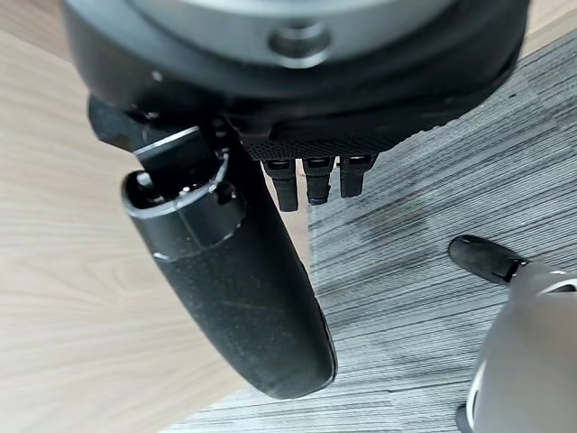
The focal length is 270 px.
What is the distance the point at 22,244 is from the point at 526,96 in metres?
0.79

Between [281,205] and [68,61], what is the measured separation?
0.37m

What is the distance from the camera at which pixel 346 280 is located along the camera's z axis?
2.255ft

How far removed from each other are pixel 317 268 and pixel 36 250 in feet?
1.89

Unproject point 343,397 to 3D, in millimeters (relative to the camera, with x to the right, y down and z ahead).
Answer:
(136, 422, 671)

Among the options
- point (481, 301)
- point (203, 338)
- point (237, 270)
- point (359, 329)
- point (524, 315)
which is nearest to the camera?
point (237, 270)

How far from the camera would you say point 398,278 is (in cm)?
61.4

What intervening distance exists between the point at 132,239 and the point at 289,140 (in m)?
0.35

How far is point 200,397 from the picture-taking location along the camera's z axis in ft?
1.29

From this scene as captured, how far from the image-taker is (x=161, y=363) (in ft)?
1.18

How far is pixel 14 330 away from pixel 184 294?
307mm

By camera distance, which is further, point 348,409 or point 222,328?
point 348,409

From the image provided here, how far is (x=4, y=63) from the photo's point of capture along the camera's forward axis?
275mm

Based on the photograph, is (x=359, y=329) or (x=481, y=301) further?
(x=359, y=329)

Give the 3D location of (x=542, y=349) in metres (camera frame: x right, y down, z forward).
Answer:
(0.174, 0.085, 0.185)

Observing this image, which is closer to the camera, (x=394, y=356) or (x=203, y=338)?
(x=203, y=338)

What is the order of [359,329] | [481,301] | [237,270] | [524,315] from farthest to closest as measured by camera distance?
[359,329], [481,301], [524,315], [237,270]

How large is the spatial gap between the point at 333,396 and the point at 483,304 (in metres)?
0.41

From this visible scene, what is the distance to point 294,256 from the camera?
8.4 centimetres

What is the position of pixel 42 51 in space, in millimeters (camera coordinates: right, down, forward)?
(-279, -197, 308)

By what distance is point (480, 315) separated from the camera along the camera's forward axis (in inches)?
20.56

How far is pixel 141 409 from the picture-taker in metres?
0.33

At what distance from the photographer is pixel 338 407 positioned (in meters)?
0.68
